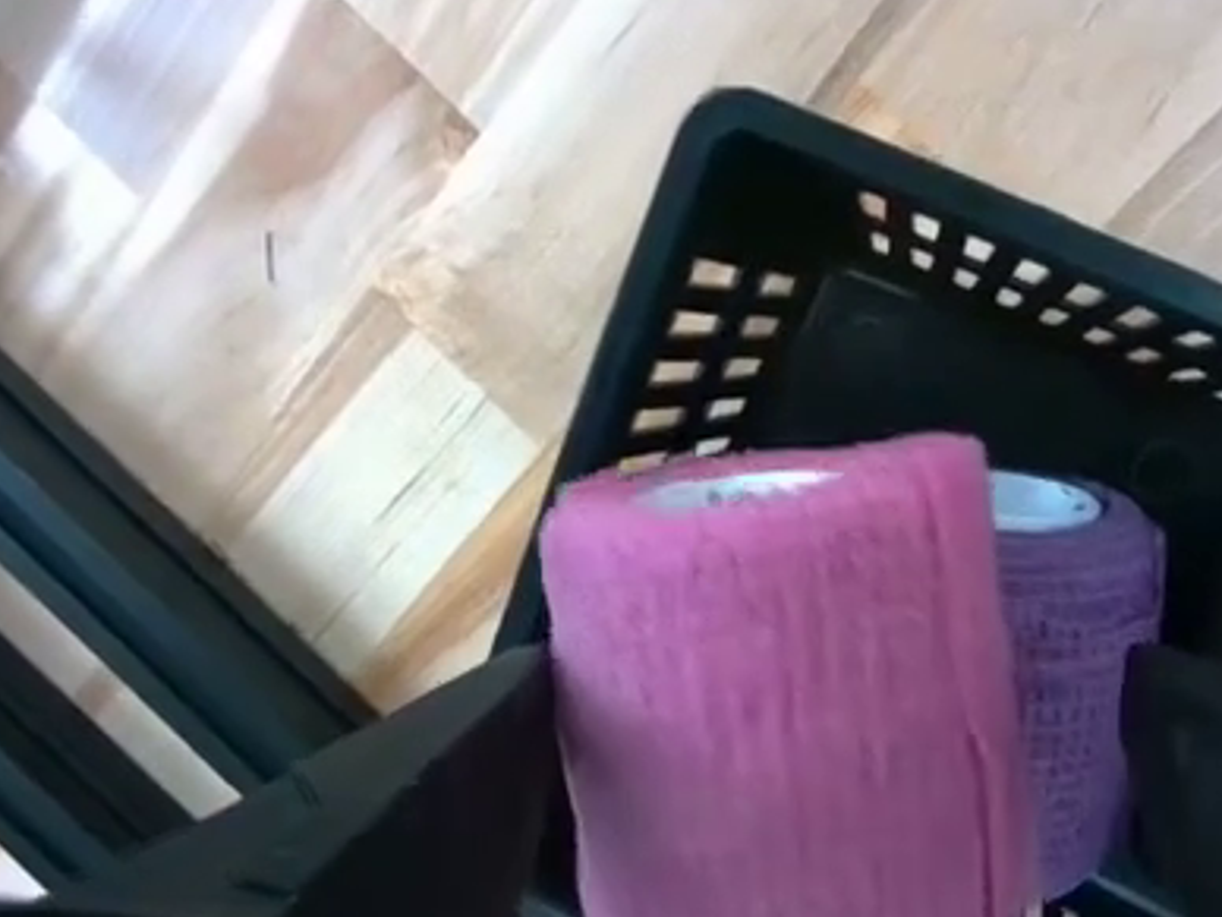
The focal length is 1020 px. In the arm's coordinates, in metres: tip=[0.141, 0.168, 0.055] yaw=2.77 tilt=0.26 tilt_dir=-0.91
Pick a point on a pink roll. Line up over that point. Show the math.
Pink roll: pixel (792, 720)
Spot straight below the gripper: (846, 683)
Gap right in the image ≈ -0.002 m
Gap up in the image ≈ 0.003 m
Image right, in the arm's axes = (cos(yaw), sin(yaw)) = (cos(2.77), sin(2.77)) = (-0.932, 0.363)
Image up, in the arm's axes = (-sin(yaw), cos(yaw)) = (-0.363, -0.932)
Move = gap right · image right + gap up · image up = -0.002 · (-0.932, 0.363) + 0.003 · (-0.363, -0.932) = (0.001, -0.004) m
Goal = tip + move = (0.141, 0.168) + (0.001, -0.004) = (0.142, 0.164) m
Distance to move = √(0.001² + (-0.004)²) = 0.004 m
Lined up before the move (within 0.02 m)? 0.004 < 0.02, so yes
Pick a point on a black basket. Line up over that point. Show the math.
Black basket: pixel (776, 307)
Spot straight below the gripper: (846, 683)
Gap right in the image ≈ -0.019 m
Gap up in the image ≈ 0.039 m
Image right, in the arm's axes = (cos(yaw), sin(yaw)) = (cos(2.77), sin(2.77)) = (-0.932, 0.363)
Image up, in the arm's axes = (-sin(yaw), cos(yaw)) = (-0.363, -0.932)
Move = gap right · image right + gap up · image up = -0.019 · (-0.932, 0.363) + 0.039 · (-0.363, -0.932) = (0.004, -0.043) m
Goal = tip + move = (0.141, 0.168) + (0.004, -0.043) = (0.145, 0.125) m
Distance to move = √(0.004² + (-0.043)²) = 0.043 m
Lined up before the move (within 0.02 m)? 0.043 ≥ 0.02, so no
